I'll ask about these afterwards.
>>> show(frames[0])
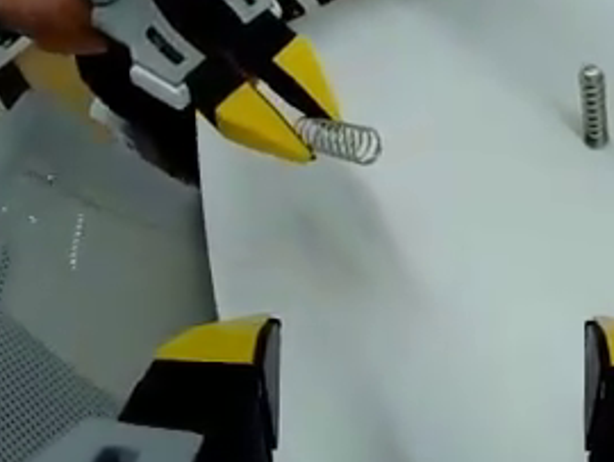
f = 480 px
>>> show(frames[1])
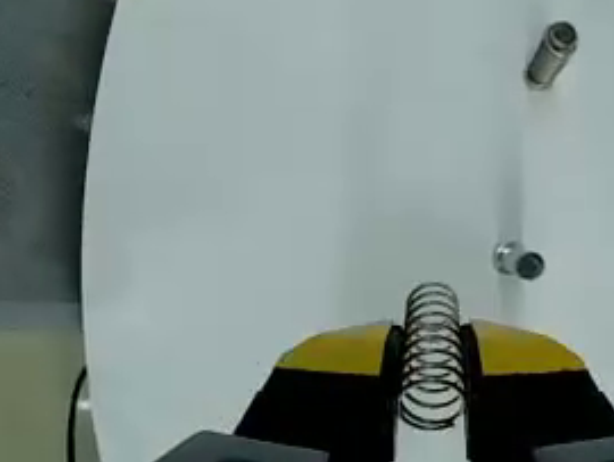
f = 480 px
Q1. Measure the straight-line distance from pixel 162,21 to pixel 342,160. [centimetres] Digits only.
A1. 15.2

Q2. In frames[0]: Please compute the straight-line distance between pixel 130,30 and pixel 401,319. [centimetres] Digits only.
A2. 20.4

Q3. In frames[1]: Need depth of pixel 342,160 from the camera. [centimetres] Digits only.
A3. 24.8

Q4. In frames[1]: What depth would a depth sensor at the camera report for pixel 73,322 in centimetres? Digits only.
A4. 29.4

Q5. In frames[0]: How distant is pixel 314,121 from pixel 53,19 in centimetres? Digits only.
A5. 16.9

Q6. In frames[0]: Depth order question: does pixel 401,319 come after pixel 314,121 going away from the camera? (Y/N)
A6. Y.

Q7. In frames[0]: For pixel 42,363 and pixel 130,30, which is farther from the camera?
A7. pixel 42,363

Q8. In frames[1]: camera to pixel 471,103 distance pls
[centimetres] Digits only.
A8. 23.0

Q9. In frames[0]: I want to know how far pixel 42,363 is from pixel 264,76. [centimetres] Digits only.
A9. 22.1

